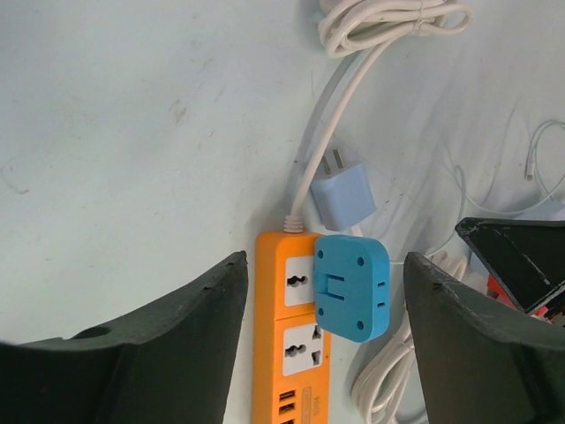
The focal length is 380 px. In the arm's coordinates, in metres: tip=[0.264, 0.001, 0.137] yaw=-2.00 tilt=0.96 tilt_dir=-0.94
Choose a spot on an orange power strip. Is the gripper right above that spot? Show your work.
Orange power strip: at (291, 340)
Spot straight below the gripper: (215, 229)
Gap right in the image ≈ 0.043 m
Gap up in the image ≈ -0.077 m
Image right, in the arm's axes = (cos(yaw), sin(yaw)) = (cos(-2.00), sin(-2.00)) = (-0.416, -0.909)
Image up, in the arm's axes = (-sin(yaw), cos(yaw)) = (0.909, -0.416)
Move = gap right · image right + gap up · image up = 0.043 · (-0.416, -0.909) + (-0.077) · (0.909, -0.416) = (-0.088, -0.007) m
Target = tip + move = (0.264, 0.001) + (-0.088, -0.007) = (0.176, -0.006) m
Distance to move = √((-0.088)² + (-0.007)²) = 0.088 m
Lined up (within 0.02 m)? 0.088 ≥ 0.02, so no
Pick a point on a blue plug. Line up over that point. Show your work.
Blue plug: at (350, 261)
Spot straight below the gripper: (215, 229)
Gap right in the image ≈ 0.064 m
Gap up in the image ≈ -0.018 m
Image right, in the arm's axes = (cos(yaw), sin(yaw)) = (cos(-2.00), sin(-2.00)) = (-0.416, -0.909)
Image up, in the arm's axes = (-sin(yaw), cos(yaw)) = (0.909, -0.416)
Move = gap right · image right + gap up · image up = 0.064 · (-0.416, -0.909) + (-0.018) · (0.909, -0.416) = (-0.043, -0.051) m
Target = tip + move = (0.264, 0.001) + (-0.043, -0.051) = (0.221, -0.050) m
Distance to move = √((-0.043)² + (-0.051)²) = 0.067 m
Lined up already (within 0.02 m)? 0.067 ≥ 0.02, so no
